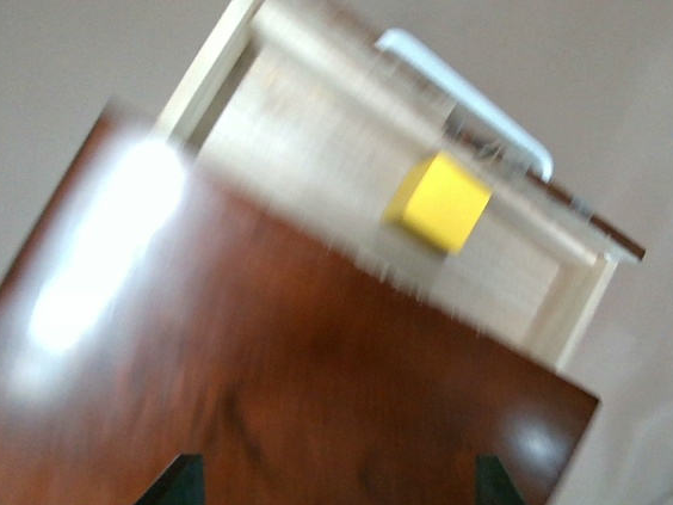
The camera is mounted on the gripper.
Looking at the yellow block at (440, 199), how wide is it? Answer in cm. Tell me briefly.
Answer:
For the yellow block at (440, 199), the width is 6.2 cm.
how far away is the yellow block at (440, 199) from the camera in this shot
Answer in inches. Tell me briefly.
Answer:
The camera is separated from the yellow block at (440, 199) by 13.3 in.
